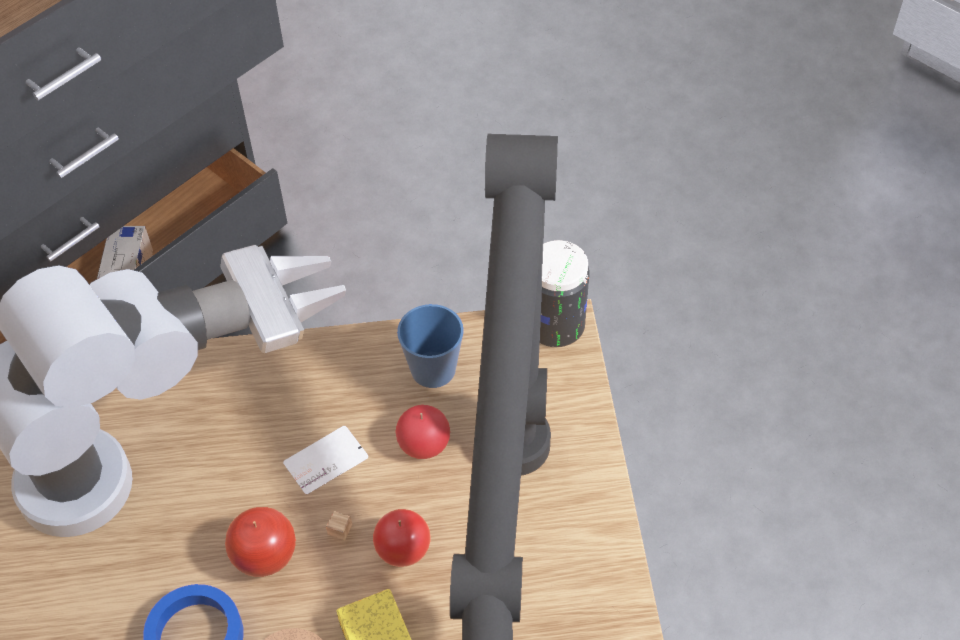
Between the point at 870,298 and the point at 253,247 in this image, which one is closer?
the point at 253,247

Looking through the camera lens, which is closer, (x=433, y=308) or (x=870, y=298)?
(x=433, y=308)

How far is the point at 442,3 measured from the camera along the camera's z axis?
294.4 cm

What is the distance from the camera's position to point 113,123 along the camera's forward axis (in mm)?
1913

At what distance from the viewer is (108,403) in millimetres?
1593

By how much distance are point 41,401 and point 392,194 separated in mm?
1349

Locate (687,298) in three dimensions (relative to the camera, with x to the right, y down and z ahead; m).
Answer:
(0.385, -0.040, 2.446)

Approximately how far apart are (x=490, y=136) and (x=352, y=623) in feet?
1.73

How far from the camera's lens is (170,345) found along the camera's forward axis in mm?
1432

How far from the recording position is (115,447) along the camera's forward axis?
151.5cm

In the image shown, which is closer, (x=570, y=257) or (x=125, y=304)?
(x=125, y=304)

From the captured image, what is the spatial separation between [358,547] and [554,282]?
376 millimetres

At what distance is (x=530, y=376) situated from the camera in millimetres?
1419

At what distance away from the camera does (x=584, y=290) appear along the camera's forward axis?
1.56 metres

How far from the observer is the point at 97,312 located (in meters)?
1.32

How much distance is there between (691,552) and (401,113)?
3.695 feet

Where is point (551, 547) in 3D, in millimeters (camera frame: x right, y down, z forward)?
(80, 254, 1471)
